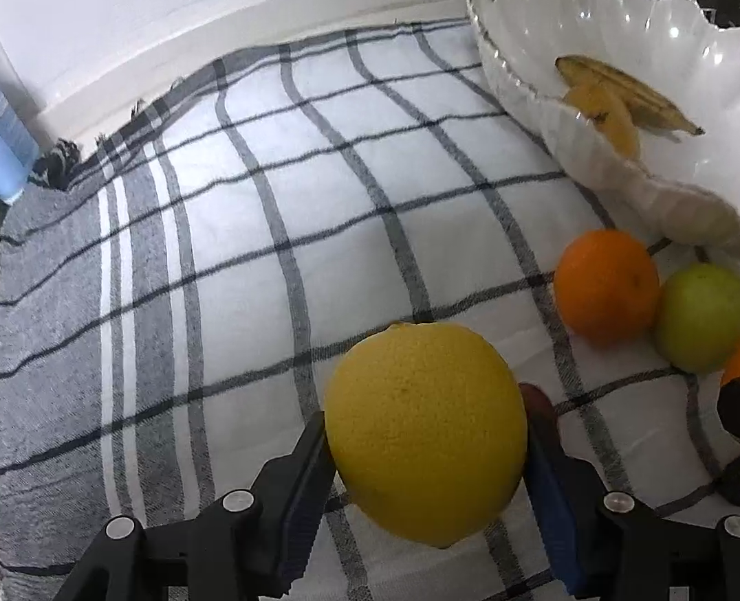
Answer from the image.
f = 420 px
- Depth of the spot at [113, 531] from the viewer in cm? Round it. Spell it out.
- seven centimetres
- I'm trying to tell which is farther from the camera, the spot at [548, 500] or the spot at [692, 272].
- the spot at [692, 272]
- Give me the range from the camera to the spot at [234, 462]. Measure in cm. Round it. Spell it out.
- sixteen centimetres
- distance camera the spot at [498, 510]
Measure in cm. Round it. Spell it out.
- nine centimetres
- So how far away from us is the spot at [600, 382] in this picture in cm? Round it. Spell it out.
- sixteen centimetres
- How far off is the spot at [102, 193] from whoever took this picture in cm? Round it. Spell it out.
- twenty-six centimetres
